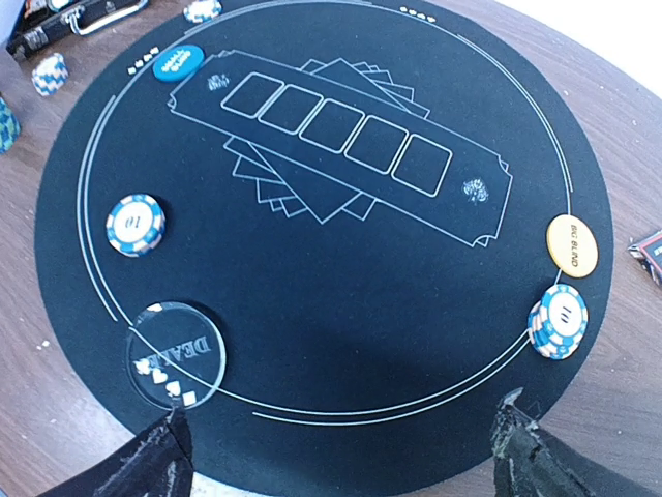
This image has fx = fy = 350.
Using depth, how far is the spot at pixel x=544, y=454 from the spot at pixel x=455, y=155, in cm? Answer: That's roughly 21.8 centimetres.
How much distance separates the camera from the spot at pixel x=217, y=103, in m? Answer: That's 0.249 metres.
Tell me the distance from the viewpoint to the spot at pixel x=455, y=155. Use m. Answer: About 0.243 metres from the camera.
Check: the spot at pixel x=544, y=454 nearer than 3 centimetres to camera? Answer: no
